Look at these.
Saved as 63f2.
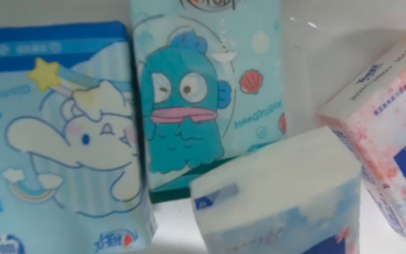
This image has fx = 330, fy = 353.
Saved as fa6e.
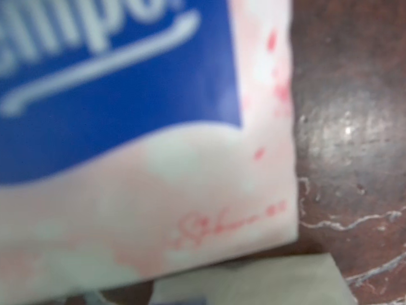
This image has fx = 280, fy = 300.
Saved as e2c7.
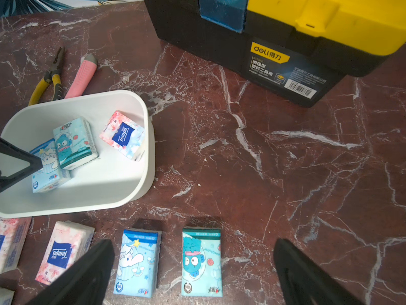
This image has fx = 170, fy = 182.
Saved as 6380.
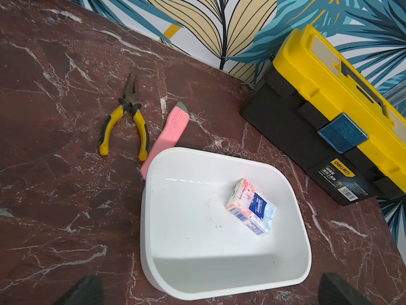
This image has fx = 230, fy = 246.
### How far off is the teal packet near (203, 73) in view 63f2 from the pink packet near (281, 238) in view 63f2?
5.5 cm

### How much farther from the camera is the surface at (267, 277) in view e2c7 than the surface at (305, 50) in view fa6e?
18.3 cm

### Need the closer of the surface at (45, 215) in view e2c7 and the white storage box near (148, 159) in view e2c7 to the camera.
The white storage box near (148, 159) in view e2c7

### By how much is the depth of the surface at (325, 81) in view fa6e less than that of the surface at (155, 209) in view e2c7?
21.3 cm

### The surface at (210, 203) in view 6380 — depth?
36.0 cm

